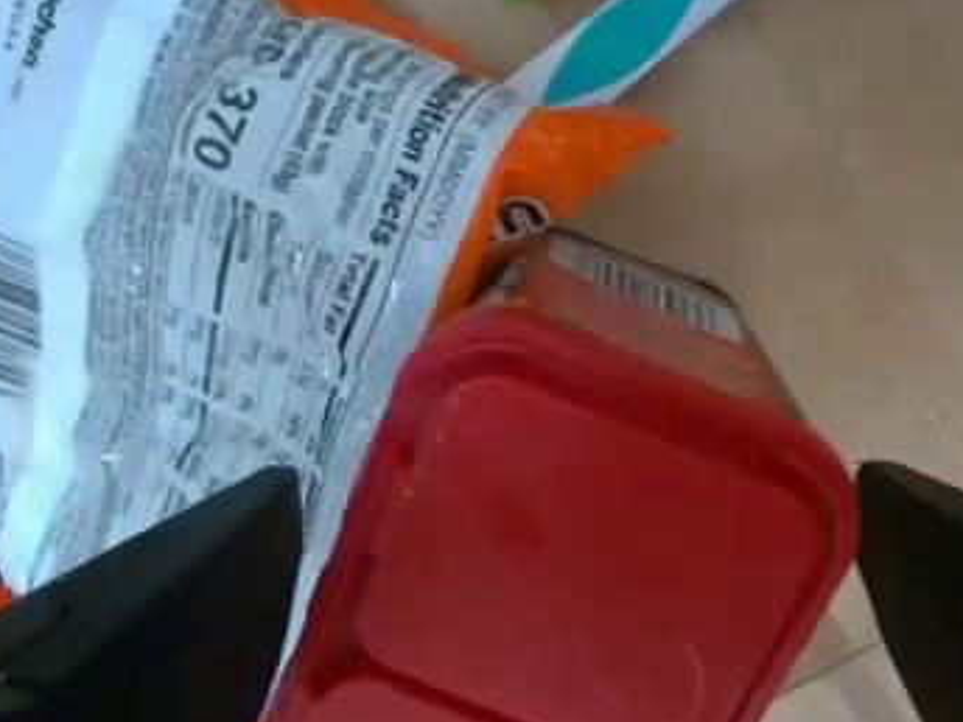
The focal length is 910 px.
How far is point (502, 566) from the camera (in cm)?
9.3
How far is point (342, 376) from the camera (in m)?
0.124
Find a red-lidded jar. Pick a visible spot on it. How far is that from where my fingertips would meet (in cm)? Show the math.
Where the fingertips would meet: at (593, 509), depth ≈ 11.0 cm
Red-lidded jar: at (561, 572), depth ≈ 9.2 cm
Forward = object depth - fingertip depth = 9.2 - 11.0 = -1.8 cm
Right of the fingertips ≈ -0.5 cm
Down from the fingertips ≈ 0.3 cm
Total distance = sqrt(forward^2 + right^2 + down^2) = sqrt((-1.8)^2 + (-0.5)^2 + 0.3^2) = 1.9 cm
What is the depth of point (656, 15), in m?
0.142
